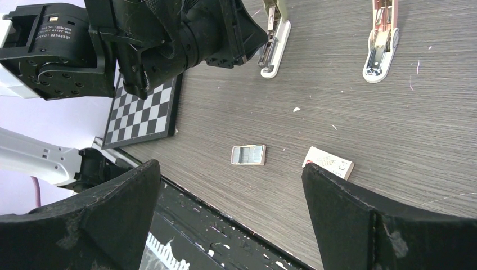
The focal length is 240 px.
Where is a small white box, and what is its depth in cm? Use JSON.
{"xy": [337, 165], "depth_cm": 29.1}
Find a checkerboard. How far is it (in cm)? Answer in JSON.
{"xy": [141, 122], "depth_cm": 59.7}
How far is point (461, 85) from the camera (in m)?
0.251
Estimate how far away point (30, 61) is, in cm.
19.9
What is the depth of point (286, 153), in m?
0.356
